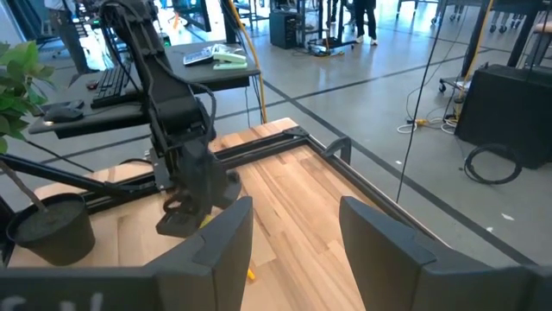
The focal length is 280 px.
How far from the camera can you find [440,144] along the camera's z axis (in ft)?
7.481

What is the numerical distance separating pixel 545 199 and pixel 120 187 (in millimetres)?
2320

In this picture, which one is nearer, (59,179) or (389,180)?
(59,179)

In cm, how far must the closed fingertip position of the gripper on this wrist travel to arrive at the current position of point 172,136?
34.7

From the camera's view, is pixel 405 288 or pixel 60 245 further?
pixel 60 245

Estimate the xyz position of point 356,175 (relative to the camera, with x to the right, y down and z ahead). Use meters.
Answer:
(0.202, 0.045, 0.681)

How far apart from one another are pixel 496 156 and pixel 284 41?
154.64 inches

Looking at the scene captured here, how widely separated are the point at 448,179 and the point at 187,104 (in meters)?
2.034

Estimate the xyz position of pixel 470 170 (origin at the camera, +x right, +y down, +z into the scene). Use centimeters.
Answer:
(135.3, 9.1, 190.3)

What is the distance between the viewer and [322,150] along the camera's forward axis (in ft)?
2.550

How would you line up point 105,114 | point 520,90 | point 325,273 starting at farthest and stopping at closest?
point 520,90, point 105,114, point 325,273

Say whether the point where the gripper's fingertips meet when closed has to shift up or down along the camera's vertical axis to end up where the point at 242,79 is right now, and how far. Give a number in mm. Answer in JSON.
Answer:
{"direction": "up", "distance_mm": 293}

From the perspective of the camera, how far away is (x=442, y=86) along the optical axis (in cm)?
317.0

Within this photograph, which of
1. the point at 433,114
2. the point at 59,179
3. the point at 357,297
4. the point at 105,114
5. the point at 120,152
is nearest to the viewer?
the point at 357,297

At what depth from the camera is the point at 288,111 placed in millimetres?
2984

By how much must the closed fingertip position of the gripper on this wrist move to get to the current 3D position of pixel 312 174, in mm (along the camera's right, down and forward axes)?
(90, 24, 609)

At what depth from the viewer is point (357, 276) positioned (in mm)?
90

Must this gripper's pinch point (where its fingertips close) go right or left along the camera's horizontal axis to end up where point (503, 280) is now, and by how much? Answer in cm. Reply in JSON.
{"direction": "right", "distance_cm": 2.3}

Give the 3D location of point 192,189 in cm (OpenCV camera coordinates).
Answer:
(-11.4, 4.5, 39.3)

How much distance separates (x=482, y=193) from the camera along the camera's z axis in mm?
1789

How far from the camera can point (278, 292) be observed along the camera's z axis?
1.519ft

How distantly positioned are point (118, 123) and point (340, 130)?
199.1cm

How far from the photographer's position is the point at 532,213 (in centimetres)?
163.4

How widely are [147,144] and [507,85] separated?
111.66 inches

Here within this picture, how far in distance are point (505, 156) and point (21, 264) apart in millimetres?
2623

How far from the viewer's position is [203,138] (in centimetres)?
42.0

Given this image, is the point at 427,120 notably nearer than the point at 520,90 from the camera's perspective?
No
